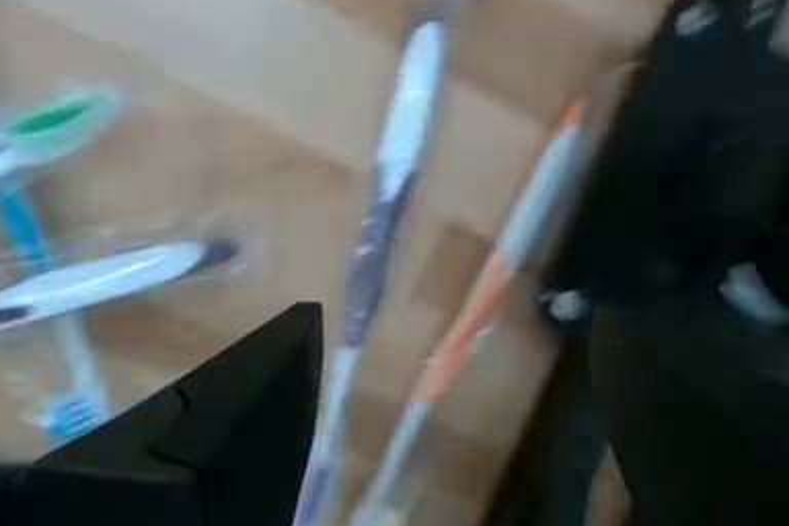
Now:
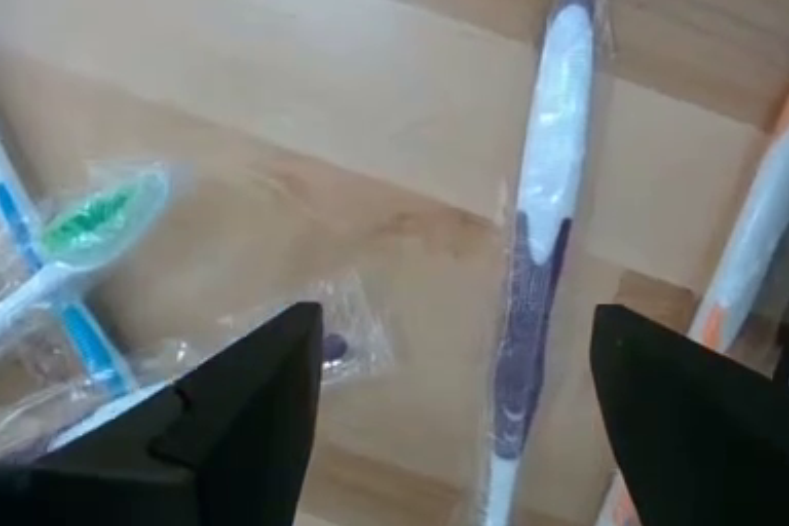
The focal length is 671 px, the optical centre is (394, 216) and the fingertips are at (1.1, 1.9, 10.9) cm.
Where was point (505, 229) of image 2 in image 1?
[365, 175]
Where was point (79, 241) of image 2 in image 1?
[35, 137]
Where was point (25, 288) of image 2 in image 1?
out of view
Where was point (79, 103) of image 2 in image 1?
[37, 32]
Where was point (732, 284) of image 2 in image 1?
[516, 237]
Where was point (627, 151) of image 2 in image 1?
[457, 130]
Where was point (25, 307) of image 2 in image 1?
out of view
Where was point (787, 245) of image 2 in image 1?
[553, 213]
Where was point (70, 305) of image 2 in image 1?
[16, 190]
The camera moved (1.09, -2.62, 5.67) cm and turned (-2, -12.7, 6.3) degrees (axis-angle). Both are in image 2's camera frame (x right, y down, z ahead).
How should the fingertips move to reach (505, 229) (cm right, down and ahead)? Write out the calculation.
Match in image 1: (365, 175)
Lens distortion: small
Without the rotation = (365, 175) rotated by (2, 12.7, -6.3) degrees = (509, 146)
Parallax in y = 146 - 229 = -83 px
Pixels from centre = 146 - 216 = -70 px
Depth = (focal length * move down - pixels from centre * move ahead) / parallax = (671 * (-2.62) - (-70) * 5.67) / (-83) = (-1758.02 - (-396.9)) / (-83) = -1361.12 / (-83) = 16.4 cm
Right of the camera = (x - centre x) * depth / focal length = (505 - 394) * 16.4 / 671 = 2.7 cm
Down from the camera = (y - centre y) * depth / focal length = (229 - 216) * 16.4 / 671 = 0.3 cm
Offset = (right, down, depth) - fingertips = (2.7, 0.3, 16.4) - (1.1, 1.9, 10.9) = (1.6, -1.6, 5.5) cm
Would the fingertips close on that exact spot? no
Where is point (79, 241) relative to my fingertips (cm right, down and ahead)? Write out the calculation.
Match in image 1: (35, 137)
Lens distortion: small
Without the rotation = (35, 137) rotated by (2, 12.7, -6.3) degrees = (200, 150)
Parallax in x = 200 - 79 = 121 px
Pixels from centre = 200 - 394 = -194 px
Depth = (focal length * move right - pixels from centre * move ahead) / parallax = (671 * 1.09 - (-194) * 5.67) / 121 = (731.39 - (-1099.98)) / 121 = 1831.37 / 121 = 15.1 cm
Right of the camera = (x - centre x) * depth / focal length = (79 - 394) * 15.1 / 671 = -7.1 cm
Down from the camera = (y - centre y) * depth / focal length = (241 - 216) * 15.1 / 671 = 0.6 cm
Offset = (right, down, depth) - fingertips = (-7.1, 0.6, 15.1) - (1.1, 1.9, 10.9) = (-8.2, -1.3, 4.2) cm
Would the fingertips close on that exact spot? no
